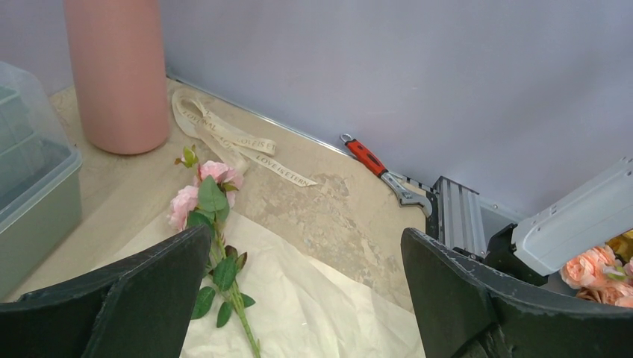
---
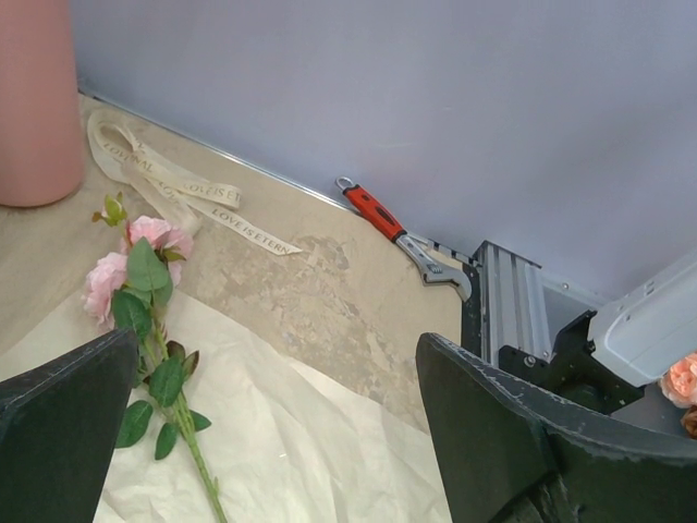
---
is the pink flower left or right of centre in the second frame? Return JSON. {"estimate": "left"}
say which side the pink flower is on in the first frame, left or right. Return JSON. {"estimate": "left"}
